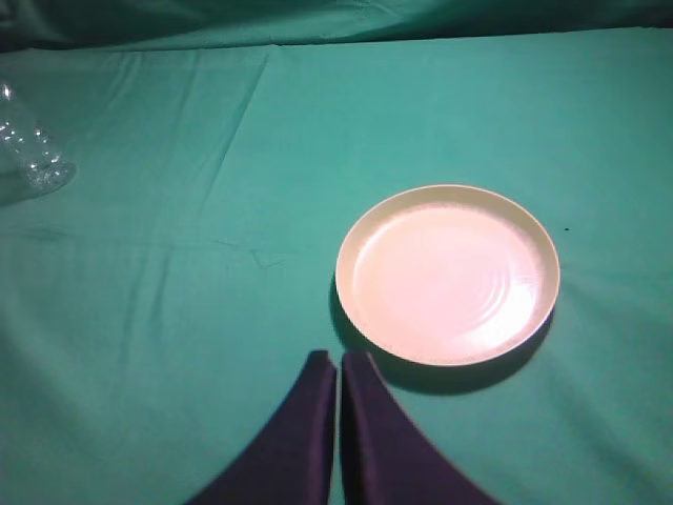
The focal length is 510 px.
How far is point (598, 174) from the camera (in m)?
0.501
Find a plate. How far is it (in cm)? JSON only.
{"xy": [447, 276], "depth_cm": 46.1}
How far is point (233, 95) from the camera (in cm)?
68.7
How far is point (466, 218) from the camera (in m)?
0.494
